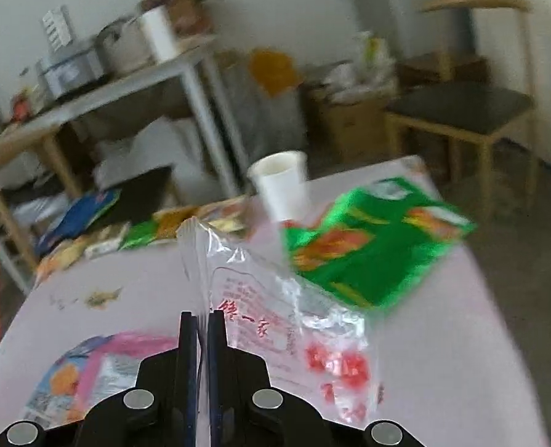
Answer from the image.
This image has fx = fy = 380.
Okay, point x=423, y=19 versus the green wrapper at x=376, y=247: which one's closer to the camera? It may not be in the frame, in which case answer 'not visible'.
The green wrapper at x=376, y=247, it seems.
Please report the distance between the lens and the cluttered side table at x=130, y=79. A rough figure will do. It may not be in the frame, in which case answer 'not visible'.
102 centimetres.
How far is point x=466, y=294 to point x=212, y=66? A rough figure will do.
About 148 centimetres apart.
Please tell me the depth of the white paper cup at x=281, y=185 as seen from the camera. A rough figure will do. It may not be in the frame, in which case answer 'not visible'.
Roughly 48 centimetres.
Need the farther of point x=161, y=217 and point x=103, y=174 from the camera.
That's point x=103, y=174.
